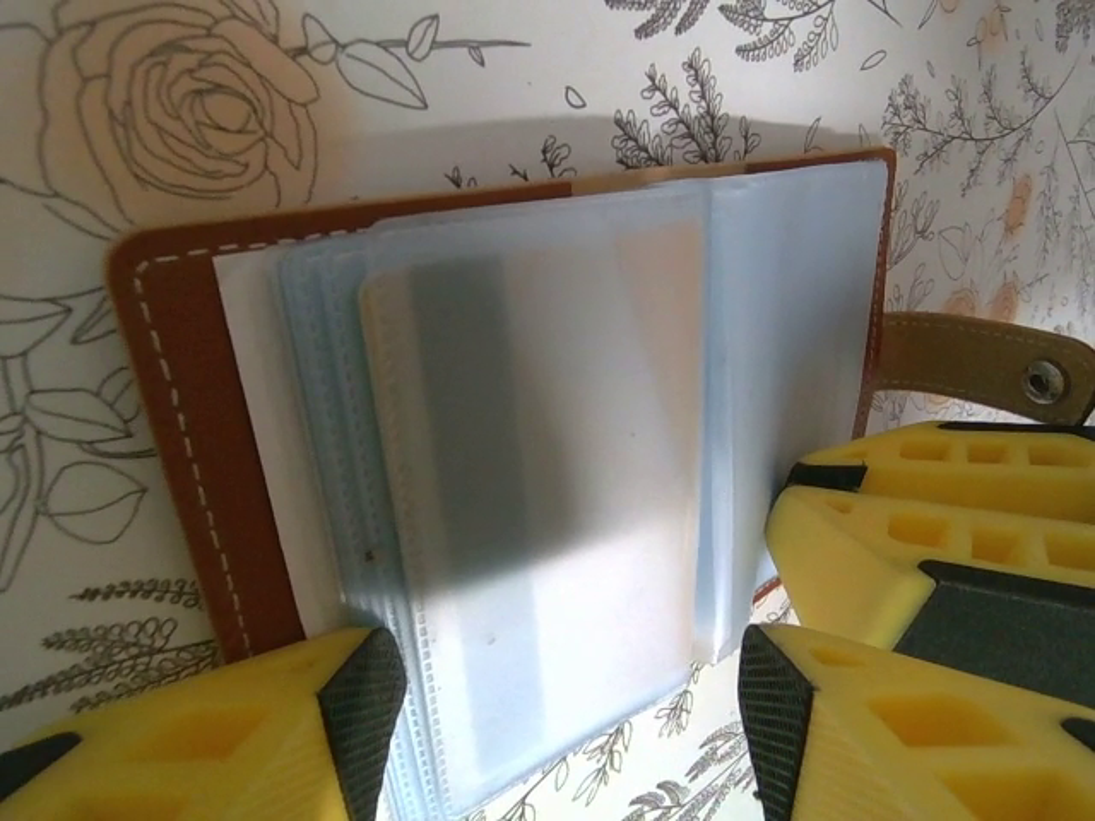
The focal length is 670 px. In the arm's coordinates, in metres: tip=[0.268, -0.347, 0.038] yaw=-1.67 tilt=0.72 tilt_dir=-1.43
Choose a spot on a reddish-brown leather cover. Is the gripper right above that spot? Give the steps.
Reddish-brown leather cover: at (180, 462)
Where the gripper would land: (514, 618)
Offset right in the picture ~ -0.040 m
Offset up in the picture ~ 0.034 m
Picture right, in the arm's axes = (cos(yaw), sin(yaw)) = (cos(-1.67), sin(-1.67)) = (-0.099, -0.995)
Picture up, in the arm's axes = (-sin(yaw), cos(yaw)) = (0.995, -0.099)
Move = offset right * picture right + offset up * picture up = -0.040 * (-0.099, -0.995) + 0.034 * (0.995, -0.099) = (0.038, 0.036) m
Goal = tip + move = (0.268, -0.347) + (0.038, 0.036) = (0.306, -0.311) m
Distance to move = sqrt(0.038**2 + 0.036**2) = 0.052 m
Lined up (within 0.02 m)? 0.052 >= 0.02, so no
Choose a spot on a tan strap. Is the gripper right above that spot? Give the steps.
Tan strap: at (984, 368)
Where the gripper would land: (514, 618)
Offset right in the picture ~ 0.117 m
Offset up in the picture ~ 0.025 m
Picture right, in the arm's axes = (cos(yaw), sin(yaw)) = (cos(-1.67), sin(-1.67)) = (-0.099, -0.995)
Picture up, in the arm's axes = (-sin(yaw), cos(yaw)) = (0.995, -0.099)
Move = offset right * picture right + offset up * picture up = 0.117 * (-0.099, -0.995) + 0.025 * (0.995, -0.099) = (0.013, -0.119) m
Goal = tip + move = (0.268, -0.347) + (0.013, -0.119) = (0.281, -0.466) m
Distance to move = sqrt(0.013**2 + (-0.119)**2) = 0.120 m
Lined up (within 0.02 m)? 0.120 >= 0.02, so no
